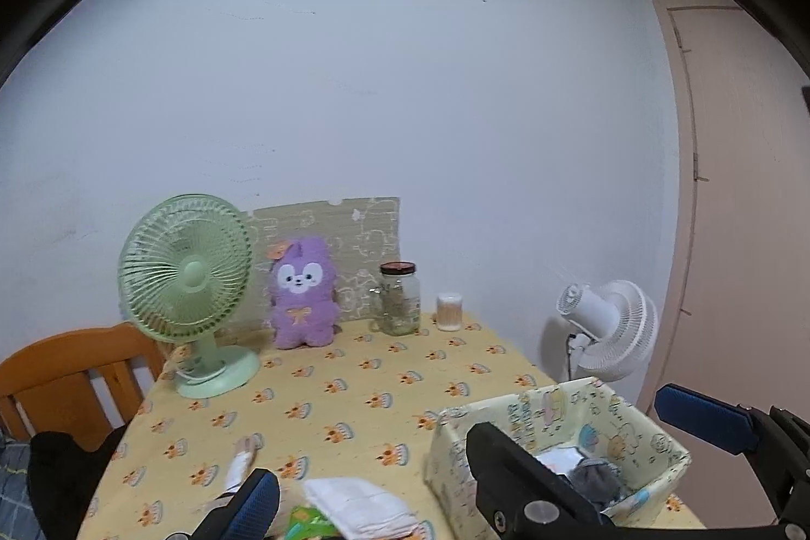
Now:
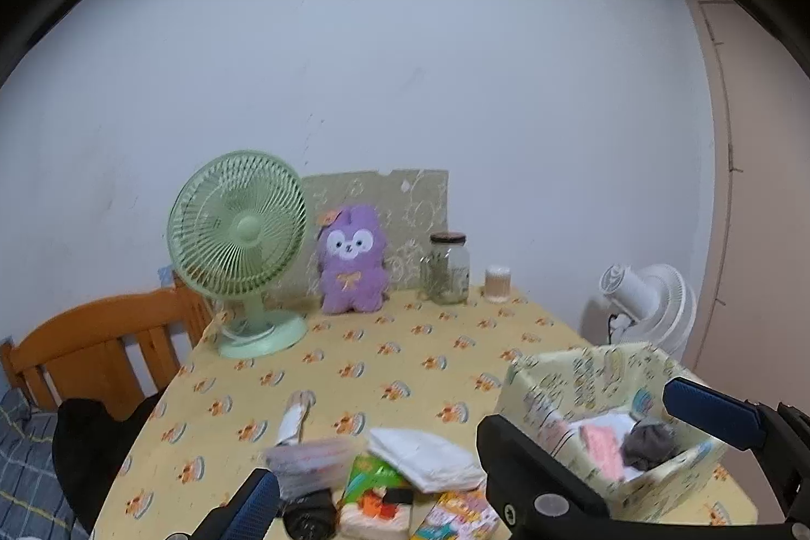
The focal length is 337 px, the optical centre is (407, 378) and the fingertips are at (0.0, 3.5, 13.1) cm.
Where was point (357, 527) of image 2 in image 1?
out of view
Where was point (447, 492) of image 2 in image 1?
out of view
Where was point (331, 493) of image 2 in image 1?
out of view
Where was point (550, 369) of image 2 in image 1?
[482, 417]
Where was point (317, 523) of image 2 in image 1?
out of view
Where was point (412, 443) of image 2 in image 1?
[342, 495]
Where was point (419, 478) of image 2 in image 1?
[348, 531]
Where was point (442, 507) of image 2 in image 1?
out of view
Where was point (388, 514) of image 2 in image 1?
out of view
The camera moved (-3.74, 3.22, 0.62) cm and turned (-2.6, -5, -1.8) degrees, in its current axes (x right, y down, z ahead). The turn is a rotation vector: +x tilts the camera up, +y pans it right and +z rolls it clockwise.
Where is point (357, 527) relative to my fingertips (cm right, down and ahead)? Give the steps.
Same point in image 1: out of view, so can't triangulate
Estimated depth ≈ 23.4 cm
Right of the camera ≈ -3.8 cm
Down from the camera ≈ 11.2 cm
From the fingertips = (right, down, depth) - fingertips = (-3.8, 11.2, 23.4) - (0.0, 3.5, 13.1) = (-3.8, 7.7, 10.3) cm
Between the fingers? no
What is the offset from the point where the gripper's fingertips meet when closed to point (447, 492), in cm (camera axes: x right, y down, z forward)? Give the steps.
Same point in image 1: out of view, so can't triangulate
Estimated depth ≈ 25.8 cm
Right of the camera ≈ 3.2 cm
Down from the camera ≈ 9.1 cm
From the fingertips = (right, down, depth) - fingertips = (3.2, 9.1, 25.8) - (0.0, 3.5, 13.1) = (3.2, 5.6, 12.7) cm
Between the fingers? no
